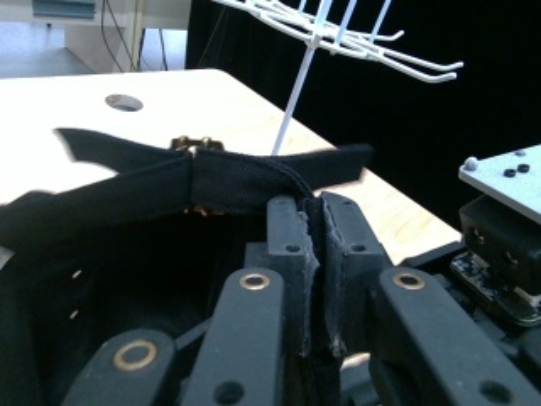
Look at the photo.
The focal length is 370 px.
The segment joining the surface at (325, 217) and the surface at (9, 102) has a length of 45.9 centimeters.
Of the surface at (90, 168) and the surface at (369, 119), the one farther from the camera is the surface at (369, 119).
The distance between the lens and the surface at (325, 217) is 10.6 centimeters.
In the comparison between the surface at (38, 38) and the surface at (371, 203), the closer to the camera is the surface at (371, 203).
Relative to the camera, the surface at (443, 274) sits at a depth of 19.6 centimeters.
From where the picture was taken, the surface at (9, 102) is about 41.7 centimeters away.
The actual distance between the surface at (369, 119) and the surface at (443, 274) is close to 108.0 centimeters.
